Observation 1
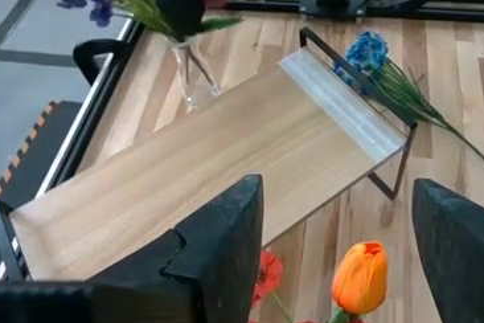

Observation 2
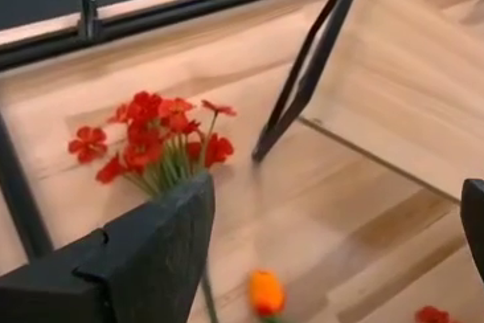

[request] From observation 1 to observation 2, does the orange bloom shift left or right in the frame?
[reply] left
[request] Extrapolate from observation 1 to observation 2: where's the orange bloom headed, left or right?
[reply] left
